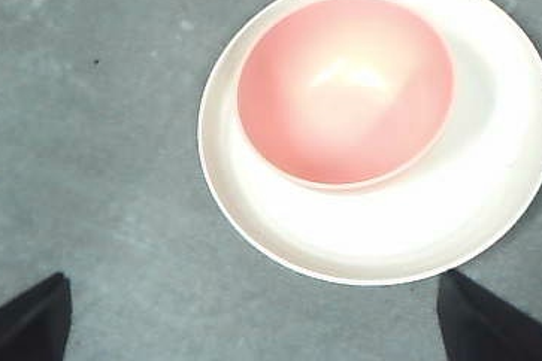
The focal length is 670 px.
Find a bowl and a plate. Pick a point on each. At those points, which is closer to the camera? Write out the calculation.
Bowl: pixel (347, 91), depth ≈ 42.7 cm
Plate: pixel (466, 208), depth ≈ 37.3 cm
Compare the depths: 37.3 < 42.7
Closer to the camera: plate
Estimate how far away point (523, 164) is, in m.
0.368
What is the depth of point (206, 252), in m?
0.399
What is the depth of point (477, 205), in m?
0.371
